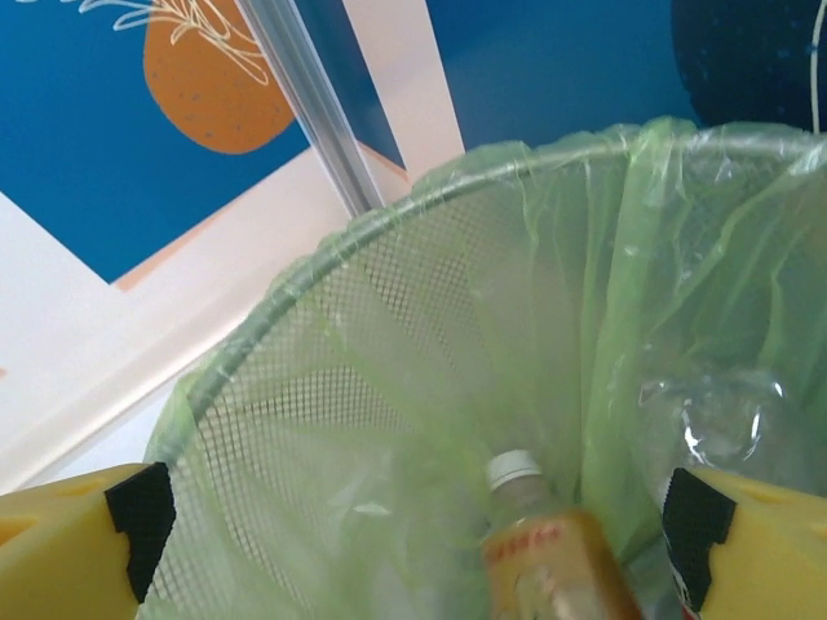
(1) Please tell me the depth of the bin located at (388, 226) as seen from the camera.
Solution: roughly 18.6 cm
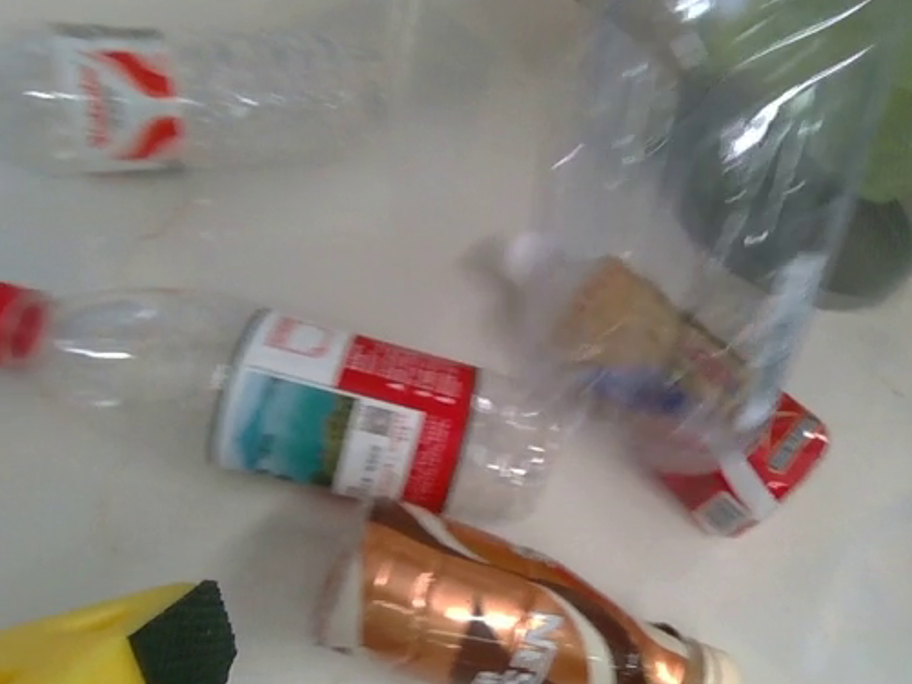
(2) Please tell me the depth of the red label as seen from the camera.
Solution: roughly 26.7 cm
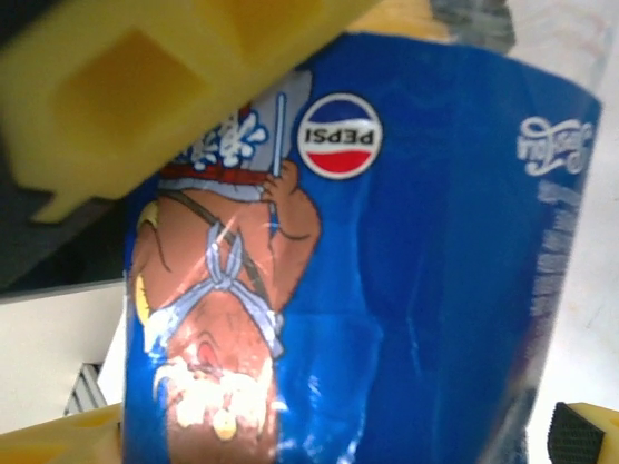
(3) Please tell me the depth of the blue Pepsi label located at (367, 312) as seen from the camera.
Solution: roughly 4.9 cm
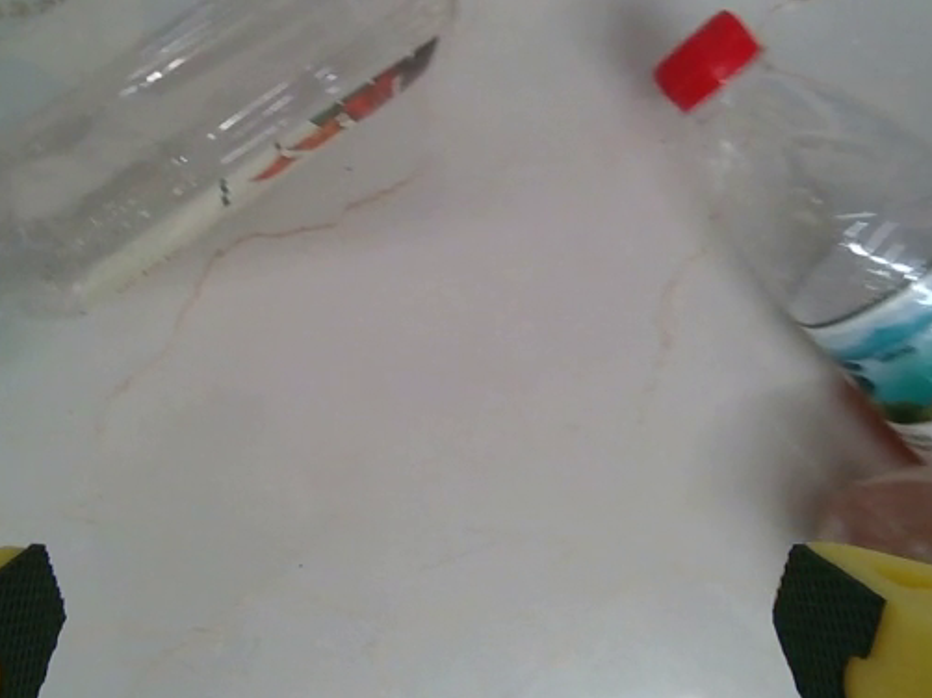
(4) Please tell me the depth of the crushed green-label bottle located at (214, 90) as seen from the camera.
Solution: roughly 17.4 cm
